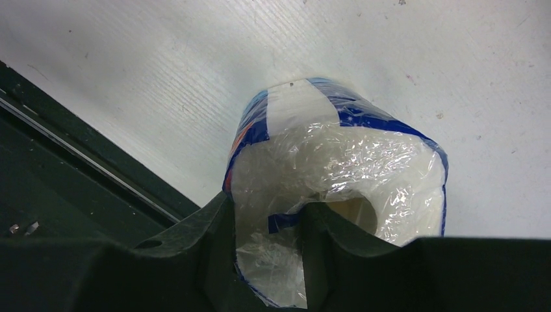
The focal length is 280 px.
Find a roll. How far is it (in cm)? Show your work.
Pixel: (324, 149)
Opposite edges: (235, 225), (414, 129)
Size in the image = √((414 − 235)² + (225 − 129)²) = 203 px
Real size ≈ 8.2 cm
Distance = focal length × real size / size in the image = 280 × 8.2 / 203 = 11.3 cm
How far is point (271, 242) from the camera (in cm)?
12.1
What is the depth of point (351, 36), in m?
0.204
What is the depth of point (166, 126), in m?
0.217
